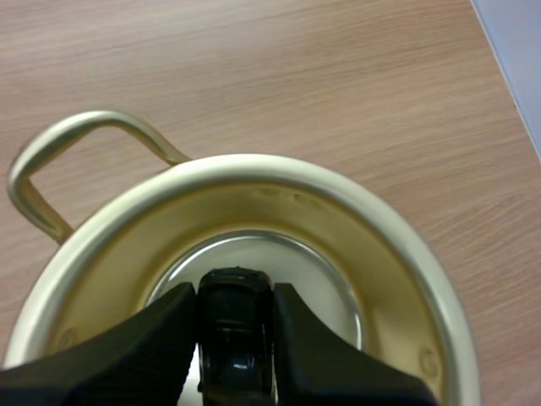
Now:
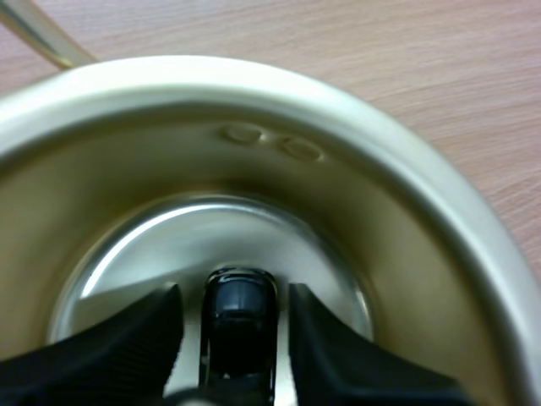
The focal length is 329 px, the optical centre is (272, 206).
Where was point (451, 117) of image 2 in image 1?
[413, 166]
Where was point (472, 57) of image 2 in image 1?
[424, 122]
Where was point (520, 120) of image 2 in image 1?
[463, 166]
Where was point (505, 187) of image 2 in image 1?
[456, 215]
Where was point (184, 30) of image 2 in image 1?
[220, 115]
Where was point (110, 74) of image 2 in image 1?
[198, 166]
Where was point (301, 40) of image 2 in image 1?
[301, 118]
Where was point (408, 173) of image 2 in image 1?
[366, 212]
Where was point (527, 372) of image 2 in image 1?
[441, 324]
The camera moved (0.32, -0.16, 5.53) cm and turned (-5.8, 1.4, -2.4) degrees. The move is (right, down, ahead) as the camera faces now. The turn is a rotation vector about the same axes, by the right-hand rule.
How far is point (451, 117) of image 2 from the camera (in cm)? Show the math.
In image 1: (413, 166)
Lens distortion: small
Corrected for the turn = (413, 166) rotated by (5.8, -1.4, 2.4) degrees = (408, 138)
Disparity in x = 408 - 451 = -43 px
Pixels from centre = 408 - 272 = 136 px
Depth = (focal length * move right - pixels from centre * move ahead) / disparity = (329 * 0.32 - 136 * 5.53) / (-43) = (105.28 - 752.08) / (-43) = -646.8 / (-43) = 15.0 cm
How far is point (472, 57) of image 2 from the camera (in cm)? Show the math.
In image 1: (424, 122)
Lens distortion: small
Corrected for the turn = (424, 122) rotated by (5.8, -1.4, 2.4) degrees = (423, 93)
Disparity in x = 423 - 472 = -49 px
Pixels from centre = 423 - 272 = 151 px
Depth = (focal length * move right - pixels from centre * move ahead) / disparity = (329 * 0.32 - 151 * 5.53) / (-49) = (105.28 - 835.03) / (-49) = -729.75 / (-49) = 14.9 cm
